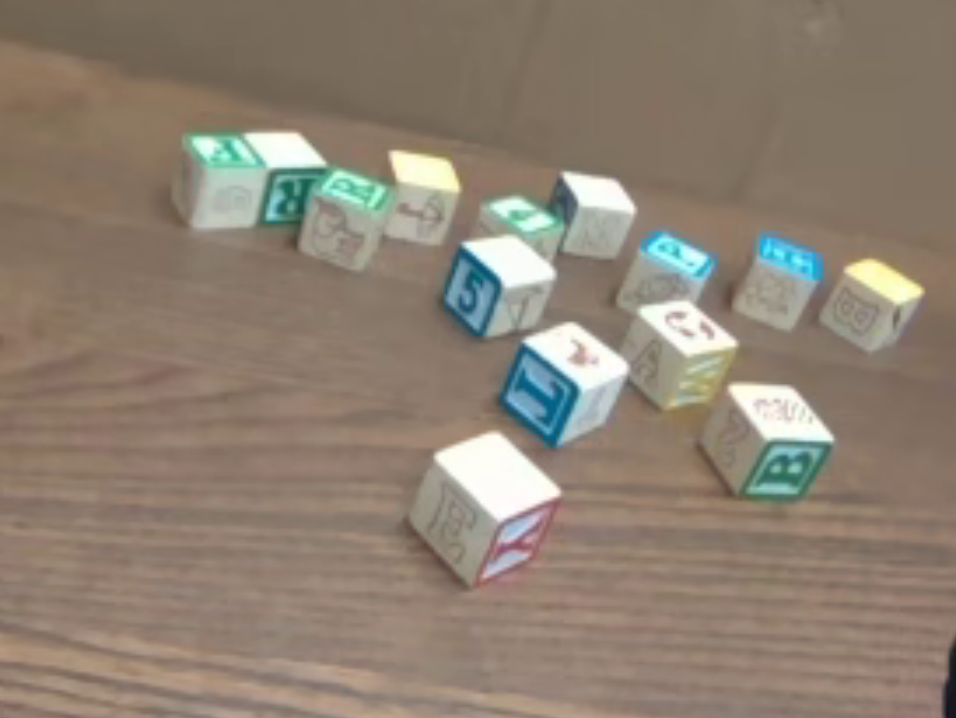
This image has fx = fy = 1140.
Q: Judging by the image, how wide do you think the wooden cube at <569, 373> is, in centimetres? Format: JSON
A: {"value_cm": 4.0}
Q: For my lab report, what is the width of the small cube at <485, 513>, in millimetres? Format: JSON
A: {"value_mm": 42}
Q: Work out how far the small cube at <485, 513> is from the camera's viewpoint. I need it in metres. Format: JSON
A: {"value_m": 0.335}
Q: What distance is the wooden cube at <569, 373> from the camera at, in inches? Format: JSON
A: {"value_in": 16.1}
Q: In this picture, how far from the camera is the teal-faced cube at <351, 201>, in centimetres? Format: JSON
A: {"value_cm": 47.9}
